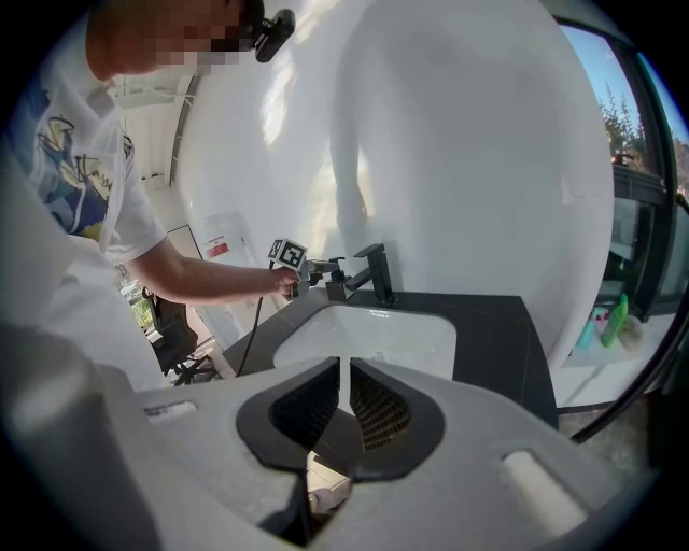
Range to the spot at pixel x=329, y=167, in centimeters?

47 centimeters

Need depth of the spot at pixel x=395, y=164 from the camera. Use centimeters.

37 centimeters

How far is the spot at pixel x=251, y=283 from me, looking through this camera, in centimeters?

35 centimeters

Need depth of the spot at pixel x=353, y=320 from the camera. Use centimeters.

54 centimeters

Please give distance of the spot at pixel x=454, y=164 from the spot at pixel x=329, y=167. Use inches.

14 inches

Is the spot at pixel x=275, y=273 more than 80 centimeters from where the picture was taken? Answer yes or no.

no

